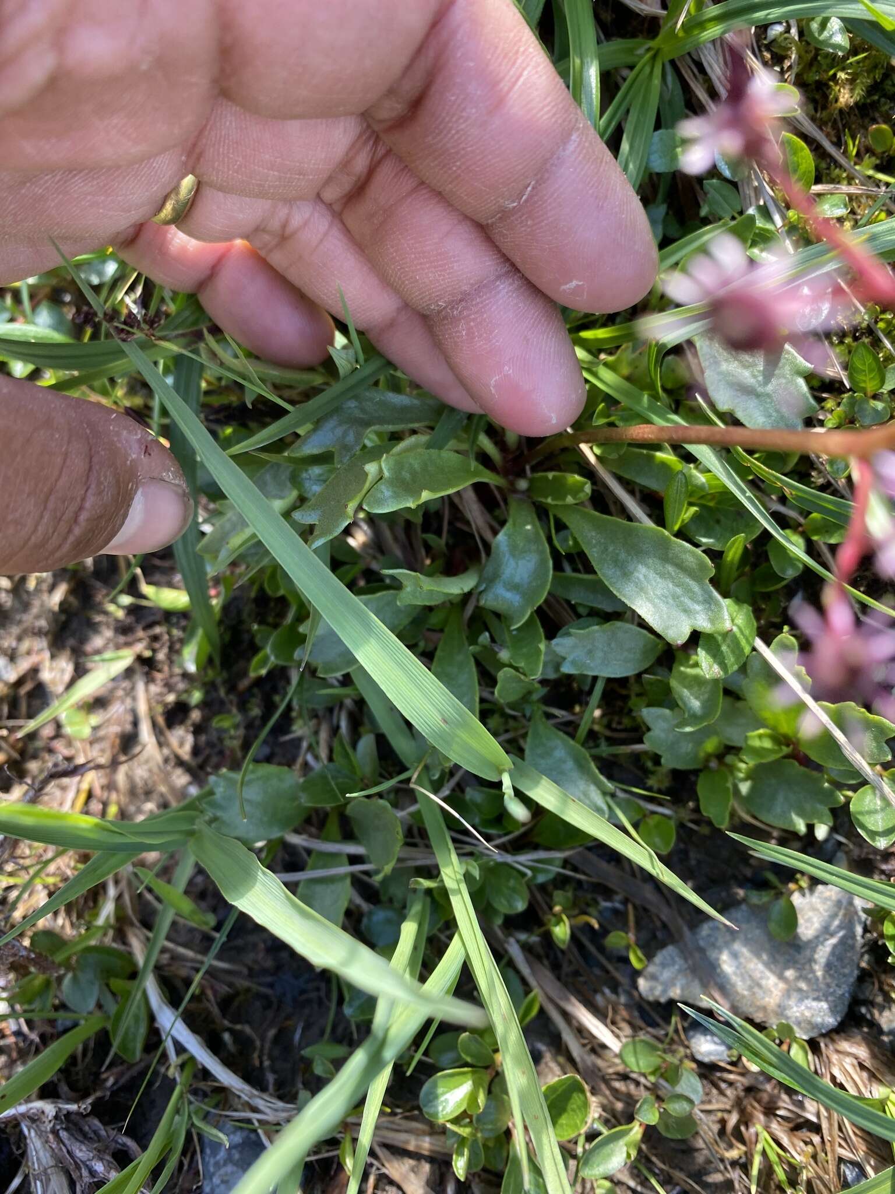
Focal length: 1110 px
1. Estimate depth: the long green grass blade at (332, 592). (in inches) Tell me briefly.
It's roughly 5 inches from the lens.
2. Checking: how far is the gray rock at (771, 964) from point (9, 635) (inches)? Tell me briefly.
Around 6 inches, point to point.
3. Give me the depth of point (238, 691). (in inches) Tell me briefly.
About 8 inches from the camera.
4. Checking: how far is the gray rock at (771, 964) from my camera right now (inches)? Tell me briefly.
The depth is 7 inches.
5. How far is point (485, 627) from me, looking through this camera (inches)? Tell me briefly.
Estimated at 7 inches.
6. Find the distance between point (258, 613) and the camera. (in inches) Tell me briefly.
The depth is 8 inches.
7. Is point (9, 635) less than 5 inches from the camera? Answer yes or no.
no
